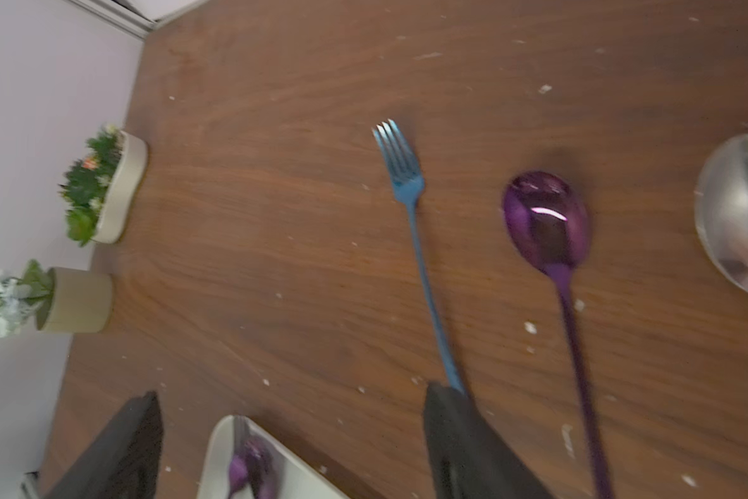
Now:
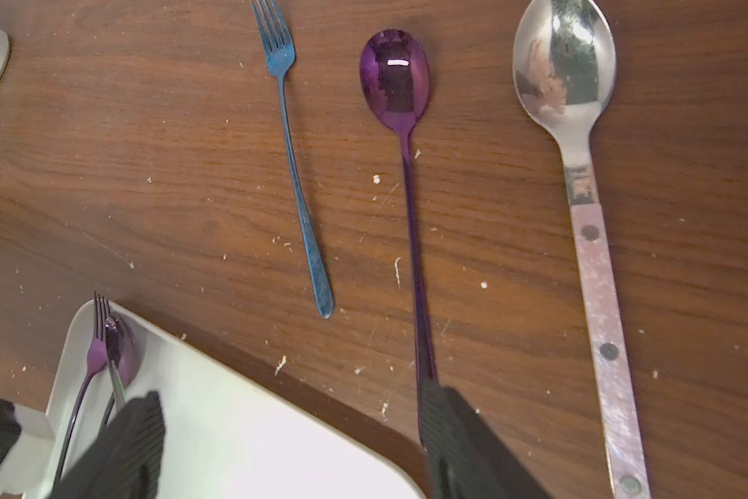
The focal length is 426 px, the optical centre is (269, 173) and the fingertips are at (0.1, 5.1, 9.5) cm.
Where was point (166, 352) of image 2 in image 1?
[306, 485]
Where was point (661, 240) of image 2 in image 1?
out of view
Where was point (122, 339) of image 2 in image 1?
[264, 467]
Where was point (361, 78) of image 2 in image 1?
[505, 218]
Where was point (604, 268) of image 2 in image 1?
out of view
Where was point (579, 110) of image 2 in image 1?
out of view
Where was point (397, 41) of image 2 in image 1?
[549, 192]
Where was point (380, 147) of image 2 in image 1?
[532, 292]
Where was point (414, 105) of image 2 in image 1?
[573, 257]
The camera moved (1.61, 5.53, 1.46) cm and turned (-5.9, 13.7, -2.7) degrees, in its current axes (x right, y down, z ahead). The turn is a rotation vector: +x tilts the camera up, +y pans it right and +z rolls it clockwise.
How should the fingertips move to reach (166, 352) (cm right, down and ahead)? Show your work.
Match in image 1: (306, 485)
Lens distortion: small, but non-square pixels can throw off triangulation
Estimated depth ≈ 30.7 cm
Right of the camera ≈ -7.4 cm
Down from the camera ≈ 12.0 cm
Offset = (right, down, depth) − fingertips = (-7.4, 12.0, 30.7) − (0.1, 5.1, 9.5) = (-7.5, 6.9, 21.2) cm
Between the fingers? no
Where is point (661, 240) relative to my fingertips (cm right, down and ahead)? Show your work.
Match in image 1: out of view, so can't triangulate
Estimated depth ≈ 17.8 cm
Right of the camera ≈ 16.4 cm
Down from the camera ≈ 2.6 cm
Offset = (right, down, depth) − fingertips = (16.4, 2.6, 17.8) − (0.1, 5.1, 9.5) = (16.3, -2.5, 8.3) cm
Between the fingers? no
